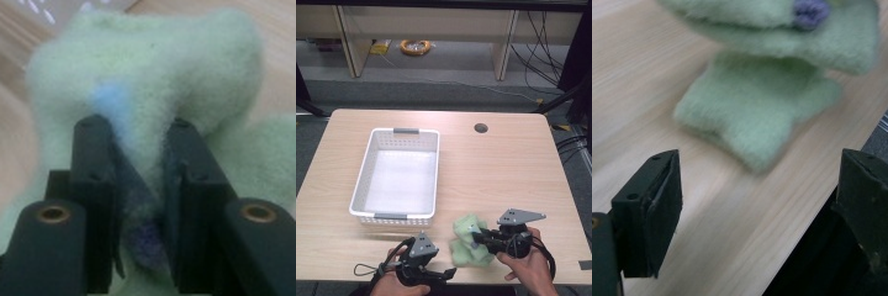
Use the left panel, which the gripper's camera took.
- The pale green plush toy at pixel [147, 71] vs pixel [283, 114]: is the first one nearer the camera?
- yes
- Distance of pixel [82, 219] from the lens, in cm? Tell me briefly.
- In camera coordinates, pixel [82, 219] has a depth of 6.6 centimeters.
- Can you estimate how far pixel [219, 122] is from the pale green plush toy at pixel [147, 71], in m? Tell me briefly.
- Straight-line distance, the pale green plush toy at pixel [147, 71] to pixel [219, 122]: 0.037 meters.
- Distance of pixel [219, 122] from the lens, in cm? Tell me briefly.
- From where the picture was taken, pixel [219, 122] is about 12.9 centimeters away.
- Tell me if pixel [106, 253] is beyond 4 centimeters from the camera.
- yes
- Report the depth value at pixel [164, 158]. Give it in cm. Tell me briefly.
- Along the camera's viewing axis, pixel [164, 158] is 9.2 centimeters out.
